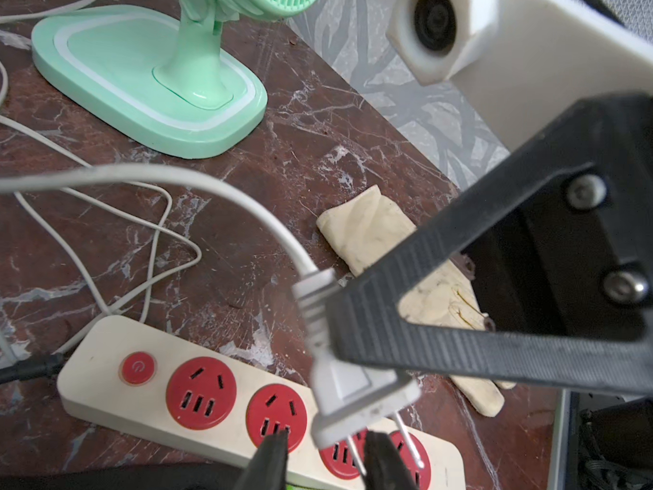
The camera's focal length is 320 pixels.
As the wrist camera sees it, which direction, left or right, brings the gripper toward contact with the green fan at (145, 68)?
left
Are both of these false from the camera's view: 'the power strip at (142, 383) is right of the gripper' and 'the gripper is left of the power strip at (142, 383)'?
yes
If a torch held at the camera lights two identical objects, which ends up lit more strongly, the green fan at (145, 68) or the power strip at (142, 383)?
the power strip
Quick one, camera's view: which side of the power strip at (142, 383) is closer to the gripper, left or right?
right
